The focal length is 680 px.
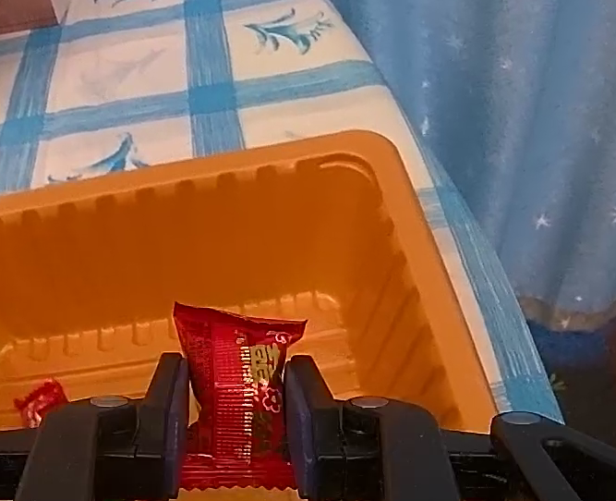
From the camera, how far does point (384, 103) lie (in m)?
0.385

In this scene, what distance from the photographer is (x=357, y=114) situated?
0.382 meters

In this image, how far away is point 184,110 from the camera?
15.56 inches

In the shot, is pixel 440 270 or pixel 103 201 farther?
pixel 103 201

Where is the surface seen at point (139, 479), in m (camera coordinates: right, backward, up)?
(-0.022, -0.089, -0.032)

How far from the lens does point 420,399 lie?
222 millimetres

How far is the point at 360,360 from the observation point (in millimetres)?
277

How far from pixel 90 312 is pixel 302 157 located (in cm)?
11.6

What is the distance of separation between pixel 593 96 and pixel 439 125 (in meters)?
0.197

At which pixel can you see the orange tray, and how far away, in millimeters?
(137, 206), 271 millimeters

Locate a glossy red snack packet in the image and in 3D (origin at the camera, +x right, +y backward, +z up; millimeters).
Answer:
(238,368), at (-14, -144, -25)

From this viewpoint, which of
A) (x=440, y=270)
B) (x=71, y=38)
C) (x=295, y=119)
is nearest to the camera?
(x=440, y=270)

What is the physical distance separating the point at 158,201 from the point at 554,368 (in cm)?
99.6

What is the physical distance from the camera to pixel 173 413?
0.342ft

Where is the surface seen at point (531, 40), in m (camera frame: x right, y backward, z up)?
(0.235, -0.668, 0.212)

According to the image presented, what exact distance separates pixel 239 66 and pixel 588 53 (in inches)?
19.01

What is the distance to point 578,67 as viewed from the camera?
732mm

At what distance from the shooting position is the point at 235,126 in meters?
0.381

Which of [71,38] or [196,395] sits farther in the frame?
[71,38]
